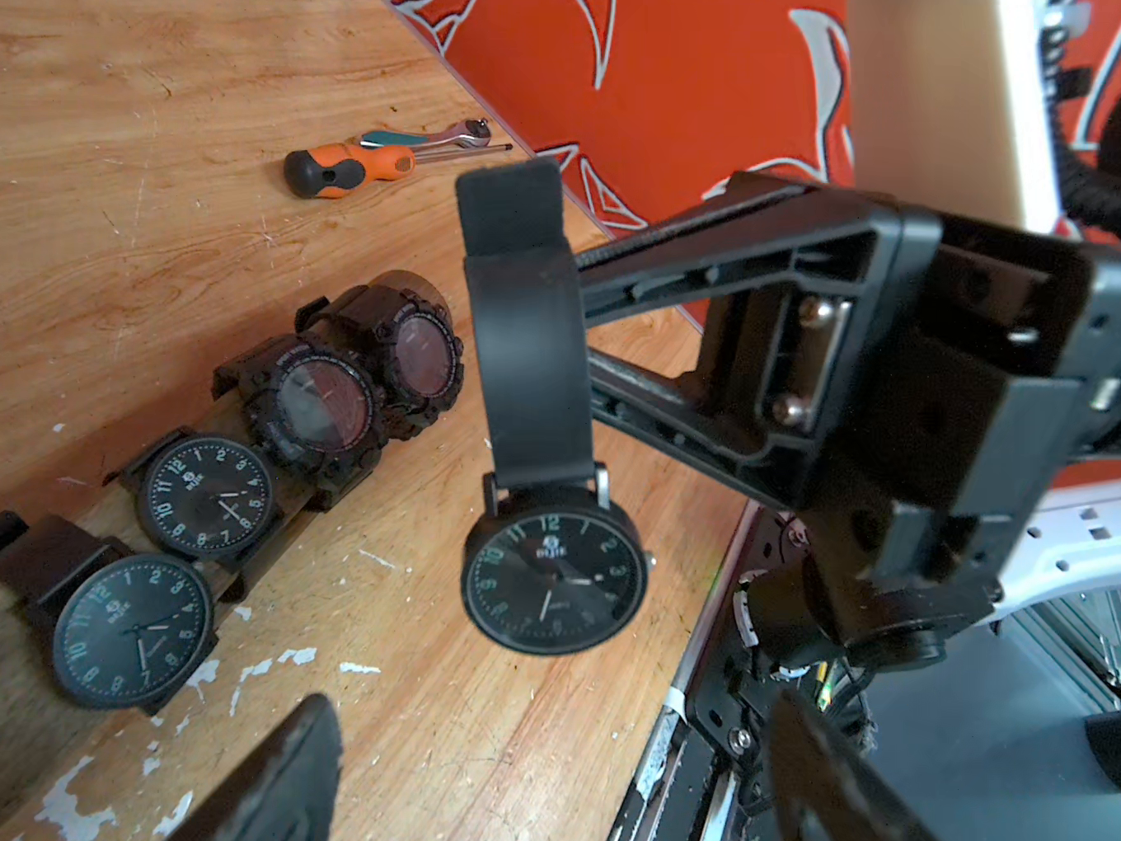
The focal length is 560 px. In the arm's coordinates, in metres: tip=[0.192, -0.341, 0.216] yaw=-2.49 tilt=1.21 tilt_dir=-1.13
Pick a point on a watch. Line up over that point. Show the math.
Watch: pixel (552, 580)
Going straight down, the gripper lands at: (318, 816)
Gap right in the image: about 0.003 m
Gap up in the image: about 0.025 m
Image right, in the arm's axes = (cos(yaw), sin(yaw)) = (cos(-2.49), sin(-2.49)) = (-0.795, -0.606)
Image up, in the arm's axes = (-sin(yaw), cos(yaw)) = (0.606, -0.795)
Move = gap right * image right + gap up * image up = 0.003 * (-0.795, -0.606) + 0.025 * (0.606, -0.795) = (0.013, -0.022) m
Target = tip + move = (0.192, -0.341) + (0.013, -0.022) = (0.205, -0.363) m
Distance to move = sqrt(0.013^2 + (-0.022)^2) = 0.026 m
Lined up before the move (within 0.02 m)? 0.026 >= 0.02, so no
